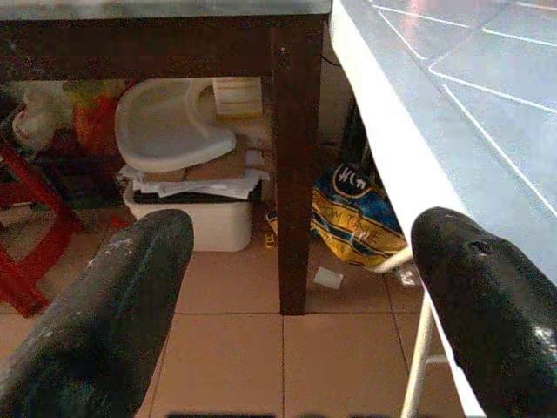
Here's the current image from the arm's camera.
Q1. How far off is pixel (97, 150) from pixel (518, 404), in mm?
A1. 1061 millimeters

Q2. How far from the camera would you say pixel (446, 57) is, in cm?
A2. 22.9 centimeters

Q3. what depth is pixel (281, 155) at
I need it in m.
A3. 0.525 meters

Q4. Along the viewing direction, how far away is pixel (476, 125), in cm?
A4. 16.5 centimeters

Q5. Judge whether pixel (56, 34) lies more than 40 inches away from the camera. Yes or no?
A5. No

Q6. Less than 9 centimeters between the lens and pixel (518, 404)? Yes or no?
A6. Yes

